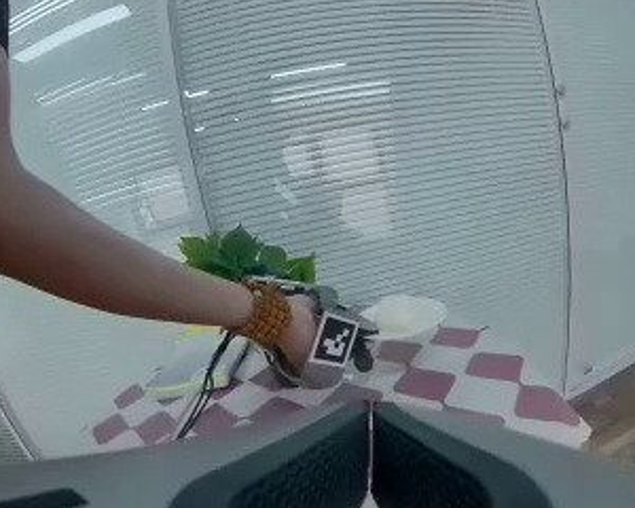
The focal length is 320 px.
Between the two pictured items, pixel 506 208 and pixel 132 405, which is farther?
pixel 506 208

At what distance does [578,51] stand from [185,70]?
1181mm

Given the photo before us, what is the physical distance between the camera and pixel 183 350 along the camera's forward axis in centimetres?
72.5

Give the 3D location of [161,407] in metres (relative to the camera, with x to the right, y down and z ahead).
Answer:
(-0.296, 0.280, 0.553)

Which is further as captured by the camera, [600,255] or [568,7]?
[600,255]

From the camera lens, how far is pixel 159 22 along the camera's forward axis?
71.1 cm

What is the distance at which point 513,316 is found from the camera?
3.003 feet

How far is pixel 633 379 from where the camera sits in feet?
3.083

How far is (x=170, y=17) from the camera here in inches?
27.98

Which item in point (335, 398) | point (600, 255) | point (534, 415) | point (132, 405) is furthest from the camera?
point (600, 255)

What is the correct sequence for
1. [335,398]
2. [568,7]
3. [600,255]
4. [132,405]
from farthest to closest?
[600,255]
[568,7]
[132,405]
[335,398]

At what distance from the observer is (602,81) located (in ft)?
2.415

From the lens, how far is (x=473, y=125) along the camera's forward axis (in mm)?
783

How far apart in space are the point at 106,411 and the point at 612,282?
1584mm

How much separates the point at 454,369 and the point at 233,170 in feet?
2.219

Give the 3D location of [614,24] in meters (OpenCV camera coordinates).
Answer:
(1.006, -0.835, 0.684)

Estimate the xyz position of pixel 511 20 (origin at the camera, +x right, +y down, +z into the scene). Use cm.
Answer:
(54.0, -70.0, 70.7)

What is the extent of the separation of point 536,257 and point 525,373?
0.654m

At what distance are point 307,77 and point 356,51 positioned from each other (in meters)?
0.143

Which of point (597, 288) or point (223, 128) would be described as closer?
point (223, 128)

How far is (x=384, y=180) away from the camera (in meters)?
0.818

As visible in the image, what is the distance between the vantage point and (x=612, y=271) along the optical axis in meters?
0.890

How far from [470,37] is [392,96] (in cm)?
30.1
